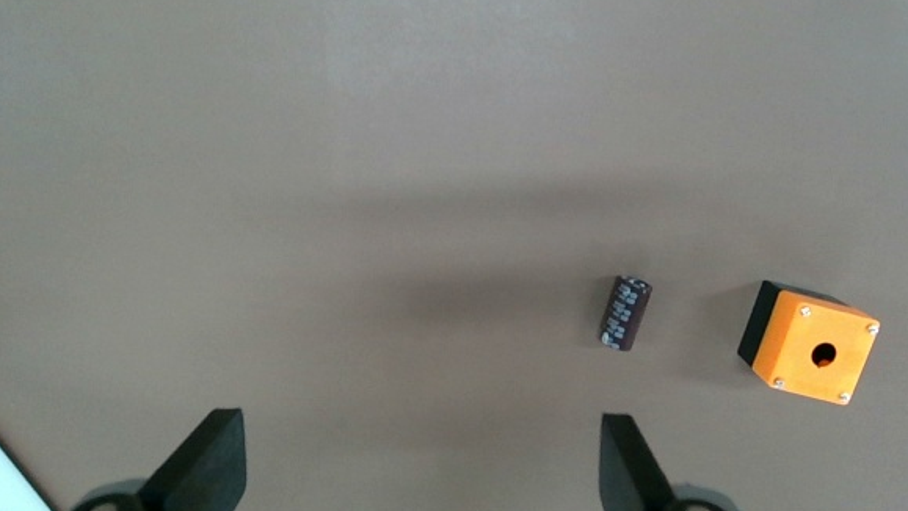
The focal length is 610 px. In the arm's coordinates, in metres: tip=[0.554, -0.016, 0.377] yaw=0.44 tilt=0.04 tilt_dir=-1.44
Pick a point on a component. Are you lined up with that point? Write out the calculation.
Component: pixel (628, 312)
Spot straight below the gripper: (457, 208)
Error right in the picture ≈ 0.148 m
Error up in the picture ≈ -0.090 m
Picture right, in the arm's axes = (cos(yaw), sin(yaw)) = (cos(0.44), sin(0.44)) = (0.905, 0.426)
Picture up, in the arm's axes = (-sin(yaw), cos(yaw)) = (-0.426, 0.905)
Move = error right * picture right + error up * picture up = 0.148 * (0.905, 0.426) + (-0.090) * (-0.426, 0.905) = (0.172, -0.018) m
Target = tip + move = (0.554, -0.016) + (0.172, -0.018) = (0.726, -0.034) m
Distance to move = sqrt(0.172^2 + (-0.018)^2) = 0.173 m
Lined up (within 0.02 m)? 0.173 >= 0.02, so no
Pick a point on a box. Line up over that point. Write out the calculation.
Box: pixel (809, 345)
Spot straight below the gripper: (457, 208)
Error right in the picture ≈ 0.292 m
Error up in the picture ≈ -0.110 m
Picture right, in the arm's axes = (cos(yaw), sin(yaw)) = (cos(0.44), sin(0.44)) = (0.905, 0.426)
Picture up, in the arm's axes = (-sin(yaw), cos(yaw)) = (-0.426, 0.905)
Move = error right * picture right + error up * picture up = 0.292 * (0.905, 0.426) + (-0.110) * (-0.426, 0.905) = (0.311, 0.025) m
Target = tip + move = (0.554, -0.016) + (0.311, 0.025) = (0.865, 0.009) m
Distance to move = sqrt(0.311^2 + 0.025^2) = 0.312 m
Lined up before the move (within 0.02 m)? 0.312 >= 0.02, so no
